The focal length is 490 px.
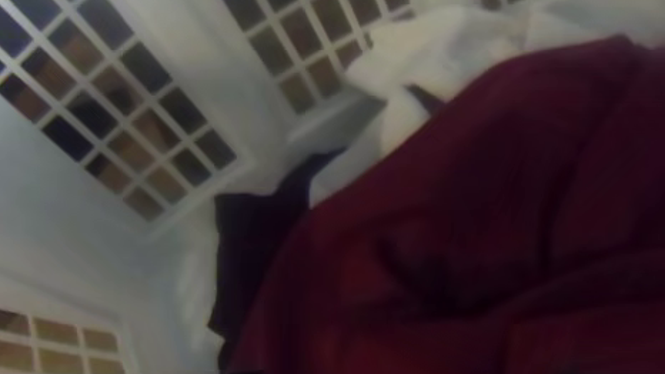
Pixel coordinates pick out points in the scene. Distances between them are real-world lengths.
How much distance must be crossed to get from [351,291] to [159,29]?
0.175 m

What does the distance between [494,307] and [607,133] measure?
0.292 feet

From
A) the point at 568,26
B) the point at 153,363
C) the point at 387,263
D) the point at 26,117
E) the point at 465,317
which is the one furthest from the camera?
the point at 153,363

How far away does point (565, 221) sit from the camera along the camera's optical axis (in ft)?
0.557

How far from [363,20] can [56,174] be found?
21.0 cm

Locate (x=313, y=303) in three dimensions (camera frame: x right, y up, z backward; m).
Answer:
(-0.009, -0.048, -0.201)

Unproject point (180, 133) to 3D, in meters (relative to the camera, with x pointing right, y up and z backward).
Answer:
(-0.097, 0.036, -0.304)

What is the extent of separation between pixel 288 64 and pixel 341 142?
2.57 inches

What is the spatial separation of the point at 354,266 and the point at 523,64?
133mm

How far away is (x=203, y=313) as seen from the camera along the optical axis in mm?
325

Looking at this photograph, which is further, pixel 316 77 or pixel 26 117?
pixel 316 77

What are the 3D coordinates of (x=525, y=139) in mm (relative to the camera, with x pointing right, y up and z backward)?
(78, 21, -191)

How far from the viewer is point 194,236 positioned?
0.344m

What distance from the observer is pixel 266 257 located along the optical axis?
270 mm

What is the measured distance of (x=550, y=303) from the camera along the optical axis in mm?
156

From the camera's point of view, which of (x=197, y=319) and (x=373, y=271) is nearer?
(x=373, y=271)

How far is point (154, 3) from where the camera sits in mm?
237

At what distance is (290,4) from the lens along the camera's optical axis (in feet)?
0.902

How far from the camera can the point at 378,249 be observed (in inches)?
7.55

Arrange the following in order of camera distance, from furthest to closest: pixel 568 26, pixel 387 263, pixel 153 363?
pixel 153 363
pixel 568 26
pixel 387 263

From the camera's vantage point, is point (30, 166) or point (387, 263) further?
point (30, 166)

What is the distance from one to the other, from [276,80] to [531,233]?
19.4 centimetres

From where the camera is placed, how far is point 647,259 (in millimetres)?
150
